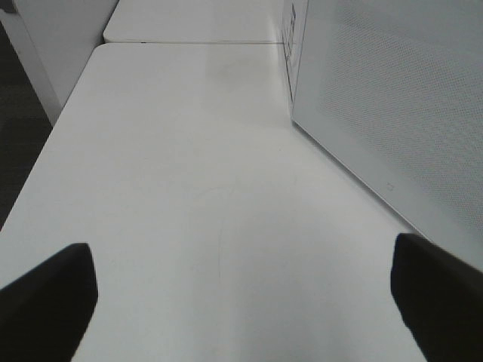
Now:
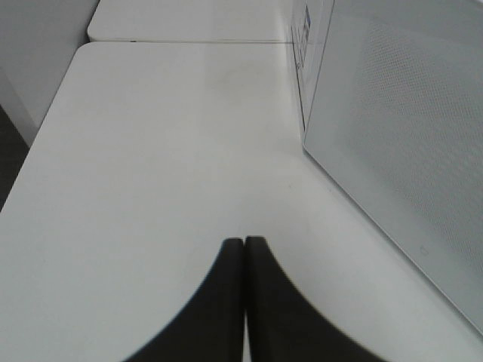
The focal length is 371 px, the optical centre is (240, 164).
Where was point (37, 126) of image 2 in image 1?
[61, 106]
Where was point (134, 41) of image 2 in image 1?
[144, 42]
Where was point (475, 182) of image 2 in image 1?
[421, 111]
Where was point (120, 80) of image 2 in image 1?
[133, 71]
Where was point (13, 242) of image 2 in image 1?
[44, 192]
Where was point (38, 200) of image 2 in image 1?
[64, 161]
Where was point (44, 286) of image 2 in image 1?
[71, 224]
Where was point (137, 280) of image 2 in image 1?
[151, 219]
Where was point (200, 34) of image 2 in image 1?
[202, 36]
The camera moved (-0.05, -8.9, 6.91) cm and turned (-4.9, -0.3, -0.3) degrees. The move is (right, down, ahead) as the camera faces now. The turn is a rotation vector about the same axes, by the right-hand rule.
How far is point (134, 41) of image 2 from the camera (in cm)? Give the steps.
In image 1: (144, 42)
Lens distortion: small
Without the rotation = (144, 42) rotated by (4.9, 0.3, 0.3) degrees = (144, 5)
Parallax in y = 5 - 41 = -36 px
Pixels from centre = 5 - 164 = -159 px
Depth = (focal length * move down - pixels from centre * move ahead) / parallax = (371 * (-8.9) - (-159) * 6.91) / (-36) = (-3301.9 - (-1098.69)) / (-36) = -2203.21 / (-36) = 61.2 cm
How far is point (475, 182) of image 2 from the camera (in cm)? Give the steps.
In image 1: (421, 111)
Lens distortion: small
Without the rotation = (421, 111) rotated by (4.9, 0.3, 0.3) degrees = (427, 79)
Parallax in y = 79 - 182 = -103 px
Pixels from centre = 79 - 164 = -85 px
Depth = (focal length * move down - pixels from centre * move ahead) / parallax = (371 * (-8.9) - (-85) * 6.91) / (-103) = (-3301.9 - (-587.35)) / (-103) = -2714.55 / (-103) = 26.4 cm
